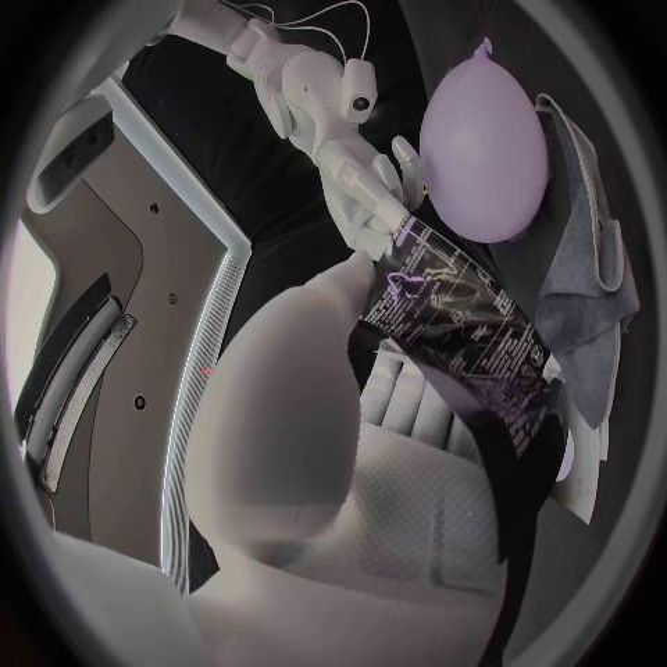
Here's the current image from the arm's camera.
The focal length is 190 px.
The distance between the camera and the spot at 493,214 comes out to 140 mm.
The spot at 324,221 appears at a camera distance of 1190 mm.
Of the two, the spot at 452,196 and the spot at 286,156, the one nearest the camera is the spot at 452,196.
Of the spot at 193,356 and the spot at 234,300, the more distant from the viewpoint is the spot at 234,300.
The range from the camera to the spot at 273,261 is 1342 mm.
